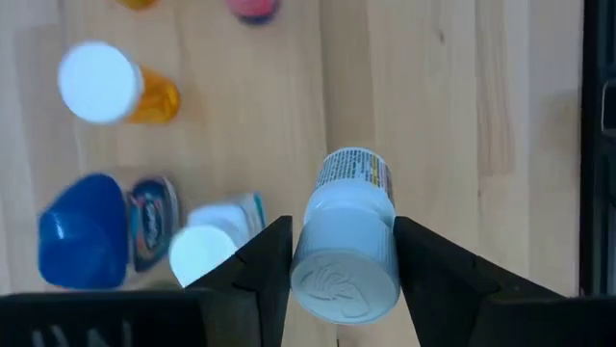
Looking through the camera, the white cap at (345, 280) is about 87 mm away.
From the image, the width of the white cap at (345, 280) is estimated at 29 mm.
